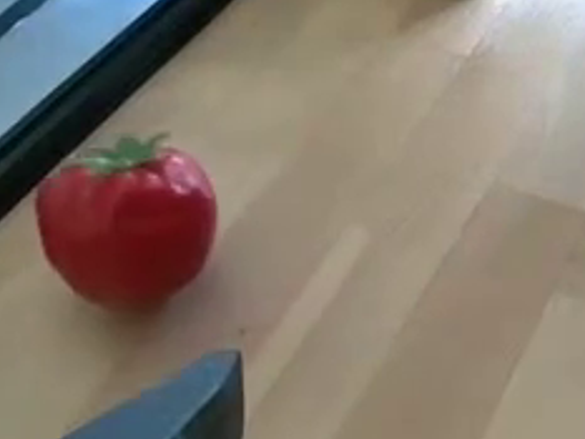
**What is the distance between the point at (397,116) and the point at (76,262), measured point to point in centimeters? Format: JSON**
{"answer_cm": 18.1}

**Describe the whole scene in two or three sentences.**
A red tomato with a green leafy top sits on a light wooden surface. Part of a dark-edged object is visible in the upper left corner. A dark grey gripper finger pokes in at the bottom of the view.

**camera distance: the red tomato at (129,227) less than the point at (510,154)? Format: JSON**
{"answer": true}

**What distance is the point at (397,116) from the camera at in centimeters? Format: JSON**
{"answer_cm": 41.0}

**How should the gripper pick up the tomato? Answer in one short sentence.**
Close gently around its sides so it isn't squeezed too hard.

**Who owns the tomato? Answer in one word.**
Unknown

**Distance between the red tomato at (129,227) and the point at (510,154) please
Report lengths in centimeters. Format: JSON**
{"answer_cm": 18.7}

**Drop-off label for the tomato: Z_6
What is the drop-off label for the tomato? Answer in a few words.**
The label is Z_6.

